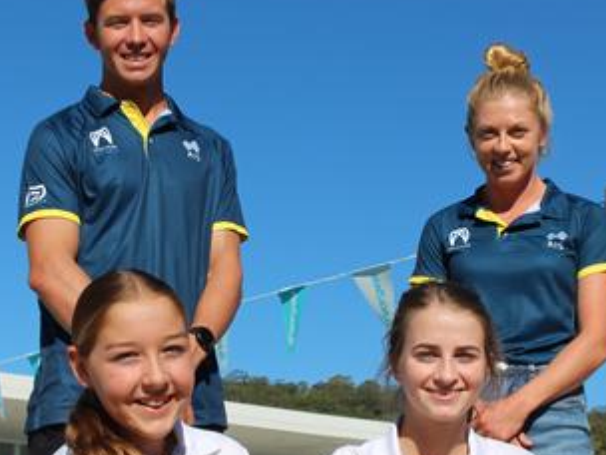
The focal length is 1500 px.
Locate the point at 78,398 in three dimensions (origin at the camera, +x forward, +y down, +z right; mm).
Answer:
(3870, 435, -571)

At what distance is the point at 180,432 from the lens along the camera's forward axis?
12.0 feet

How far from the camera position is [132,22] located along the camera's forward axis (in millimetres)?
4208

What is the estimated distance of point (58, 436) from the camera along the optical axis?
3.90 m

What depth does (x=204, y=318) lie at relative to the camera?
13.3ft

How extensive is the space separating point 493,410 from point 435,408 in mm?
347

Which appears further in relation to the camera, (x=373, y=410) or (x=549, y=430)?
(x=373, y=410)

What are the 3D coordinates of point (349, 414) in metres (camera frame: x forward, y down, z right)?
(45.75, 5.67, 1.43)

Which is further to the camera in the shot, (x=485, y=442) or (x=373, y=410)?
(x=373, y=410)

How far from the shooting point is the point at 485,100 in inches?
173

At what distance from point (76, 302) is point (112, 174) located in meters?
0.45

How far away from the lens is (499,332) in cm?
432

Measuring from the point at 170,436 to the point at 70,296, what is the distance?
488 mm

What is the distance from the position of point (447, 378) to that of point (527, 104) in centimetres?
94

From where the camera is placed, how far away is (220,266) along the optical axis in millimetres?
4264

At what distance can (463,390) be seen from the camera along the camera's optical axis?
3906mm

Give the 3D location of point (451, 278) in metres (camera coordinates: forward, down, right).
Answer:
(4.54, 0.15, 0.45)

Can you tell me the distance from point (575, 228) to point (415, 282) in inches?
19.8

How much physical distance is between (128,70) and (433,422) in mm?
1288

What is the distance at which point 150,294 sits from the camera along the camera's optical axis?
11.8 ft
